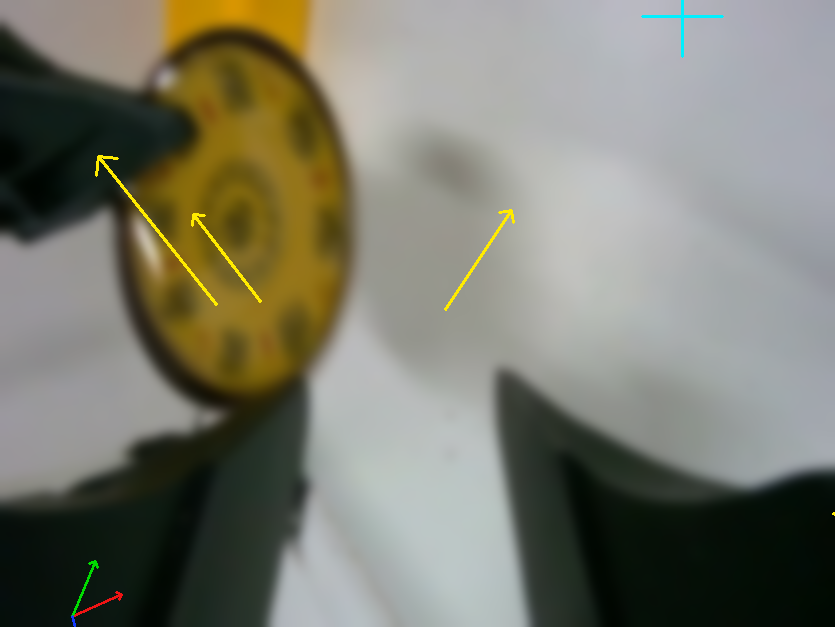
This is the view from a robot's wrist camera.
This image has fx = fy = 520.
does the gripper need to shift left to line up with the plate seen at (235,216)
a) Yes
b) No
a)
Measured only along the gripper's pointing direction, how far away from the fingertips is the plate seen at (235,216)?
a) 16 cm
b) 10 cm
b)
